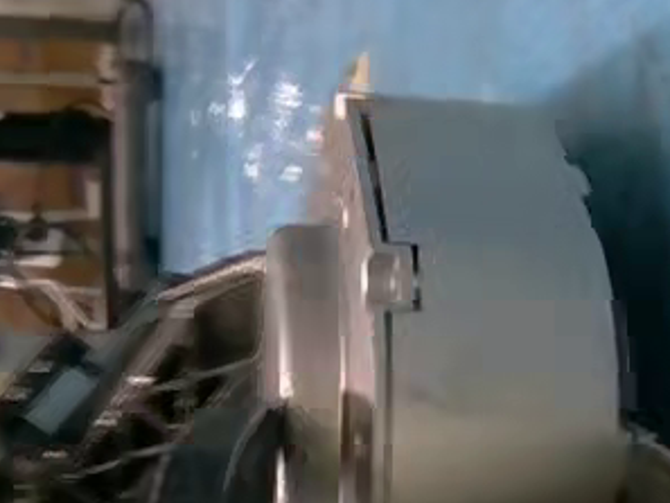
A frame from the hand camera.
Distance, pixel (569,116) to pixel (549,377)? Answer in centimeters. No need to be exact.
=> 5 cm
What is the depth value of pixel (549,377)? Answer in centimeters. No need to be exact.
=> 8 cm
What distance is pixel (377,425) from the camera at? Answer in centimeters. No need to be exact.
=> 8 cm
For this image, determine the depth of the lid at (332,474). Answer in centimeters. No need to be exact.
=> 9 cm
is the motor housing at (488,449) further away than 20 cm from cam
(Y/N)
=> N
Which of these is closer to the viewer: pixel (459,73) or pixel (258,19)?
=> pixel (459,73)
